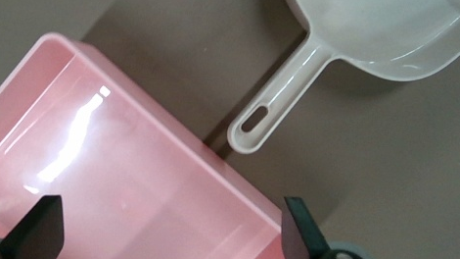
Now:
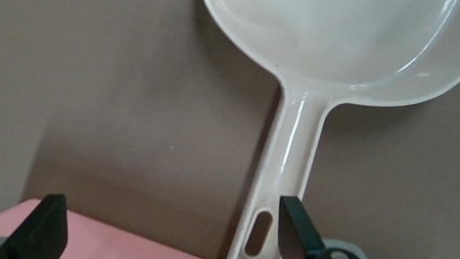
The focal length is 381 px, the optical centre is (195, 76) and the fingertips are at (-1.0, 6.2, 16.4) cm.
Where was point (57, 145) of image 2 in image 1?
[120, 14]
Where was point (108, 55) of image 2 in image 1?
out of view
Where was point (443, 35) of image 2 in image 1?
[425, 49]
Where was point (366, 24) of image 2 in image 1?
[378, 18]
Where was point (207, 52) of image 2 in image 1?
out of view
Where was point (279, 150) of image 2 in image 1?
[286, 75]
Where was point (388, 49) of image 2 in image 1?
[385, 43]
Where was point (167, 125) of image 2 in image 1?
[208, 32]
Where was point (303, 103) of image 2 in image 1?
[315, 51]
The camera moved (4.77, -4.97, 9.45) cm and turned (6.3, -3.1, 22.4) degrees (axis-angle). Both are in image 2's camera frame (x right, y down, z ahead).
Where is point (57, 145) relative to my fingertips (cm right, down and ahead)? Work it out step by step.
In image 1: (120, 14)
Lens distortion: small
With the camera's turn undone = (120, 14) rotated by (-6.3, 3.1, -22.4) degrees = (132, 84)
Parallax in x = 132 - 57 = 75 px
Pixels from centre = 132 - 195 = -63 px
Depth = (focal length * move right - pixels from centre * move ahead) / parallax = (381 * 4.77 - (-63) * 9.45) / 75 = (1817.37 - (-595.35)) / 75 = 2412.72 / 75 = 32.2 cm
Right of the camera = (x - centre x) * depth / focal length = (57 - 195) * 32.2 / 381 = -11.7 cm
Down from the camera = (y - centre y) * depth / focal length = (145 - 76) * 32.2 / 381 = 5.8 cm
Offset = (right, down, depth) - fingertips = (-11.7, 5.8, 32.2) - (-1.0, 6.2, 16.4) = (-10.7, -0.4, 15.8) cm
Would closing now pinch that exact spot? no
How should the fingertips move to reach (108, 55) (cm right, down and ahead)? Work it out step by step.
In image 1: out of view, so can't triangulate
Depth by eye ≈ 31.3 cm
Right of the camera = (x - centre x) * depth / focal length = (108 - 195) * 31.3 / 381 = -7.1 cm
Down from the camera = (y - centre y) * depth / focal length = (55 - 76) * 31.3 / 381 = -1.7 cm
Offset = (right, down, depth) - fingertips = (-7.1, -1.7, 31.3) - (-1.0, 6.2, 16.4) = (-6.1, -7.9, 14.9) cm
Would closing now pinch that exact spot? no
